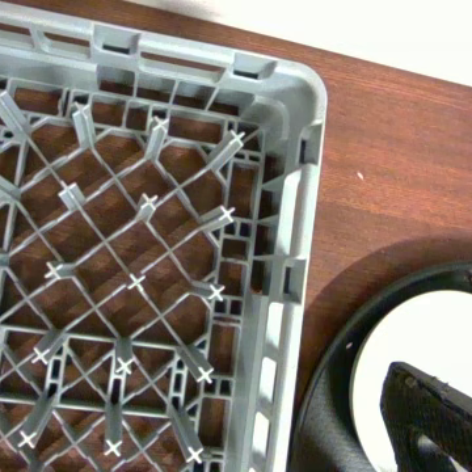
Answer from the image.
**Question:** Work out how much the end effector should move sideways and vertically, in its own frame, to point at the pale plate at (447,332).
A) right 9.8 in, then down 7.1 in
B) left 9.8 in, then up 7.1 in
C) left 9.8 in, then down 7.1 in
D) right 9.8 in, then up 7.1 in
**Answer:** A

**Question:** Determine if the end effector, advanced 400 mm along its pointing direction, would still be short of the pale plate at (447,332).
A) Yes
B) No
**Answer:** B

